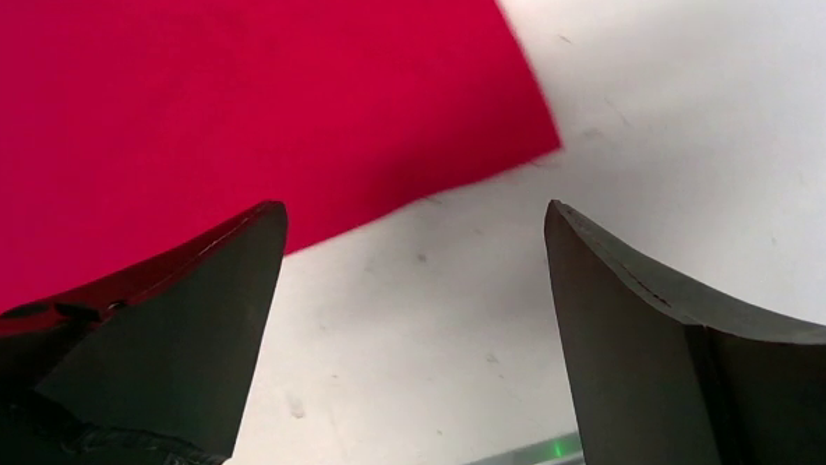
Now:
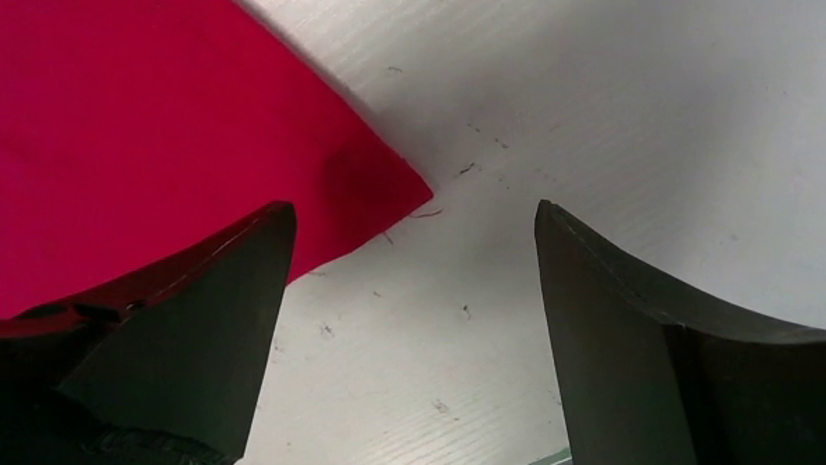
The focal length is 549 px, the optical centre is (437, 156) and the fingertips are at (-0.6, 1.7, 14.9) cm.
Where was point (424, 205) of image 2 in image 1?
[550, 155]
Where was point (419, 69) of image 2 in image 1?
[583, 44]
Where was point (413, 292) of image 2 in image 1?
[510, 236]
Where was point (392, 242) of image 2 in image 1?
[515, 181]
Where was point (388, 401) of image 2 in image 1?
[446, 345]
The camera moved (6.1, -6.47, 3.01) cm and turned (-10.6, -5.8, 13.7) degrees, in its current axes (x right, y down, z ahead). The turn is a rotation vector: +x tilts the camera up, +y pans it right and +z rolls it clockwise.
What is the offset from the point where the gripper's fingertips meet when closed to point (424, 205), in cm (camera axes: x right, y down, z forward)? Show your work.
Match in image 1: (550, 155)
Lens distortion: small
Corrected for the turn = (550, 155) rotated by (10.6, 5.8, -13.7) degrees = (596, 16)
Shift in y = 16 - 205 = -189 px
Pixels from centre = 16 - 156 = -140 px
Depth = (focal length · move down - pixels from centre · move ahead) / shift = (549 · (-6.47) - (-140) · 3.01) / (-189) = (-3552.03 - (-421.4)) / (-189) = -3130.63 / (-189) = 16.6 cm
Right of the camera = (x - centre x) · depth / focal length = (424 - 437) · 16.6 / 549 = -0.4 cm
Down from the camera = (y - centre y) · depth / focal length = (205 - 156) · 16.6 / 549 = 1.5 cm
Offset = (right, down, depth) - fingertips = (-0.4, 1.5, 16.6) - (-0.6, 1.7, 14.9) = (0.2, -0.2, 1.7) cm
Between the fingers? maybe
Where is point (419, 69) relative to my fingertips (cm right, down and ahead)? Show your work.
Match in image 1: (583, 44)
Lens distortion: small
Corrected for the turn = (583, 44) rotated by (10.6, 5.8, -13.7) degrees = (609, -114)
Shift in x = 609 - 419 = 190 px
Pixels from centre = 609 - 437 = 172 px
Depth = (focal length · move right - pixels from centre · move ahead) / shift = (549 · 6.1 - 172 · 3.01) / 190 = (3348.9 - 517.72) / 190 = 2831.18 / 190 = 14.9 cm
Right of the camera = (x - centre x) · depth / focal length = (419 - 437) · 14.9 / 549 = -0.5 cm
Down from the camera = (y - centre y) · depth / focal length = (69 - 156) · 14.9 / 549 = -2.4 cm
Offset = (right, down, depth) - fingertips = (-0.5, -2.4, 14.9) - (-0.6, 1.7, 14.9) = (0.1, -4.1, 0.0) cm
Between the fingers? no
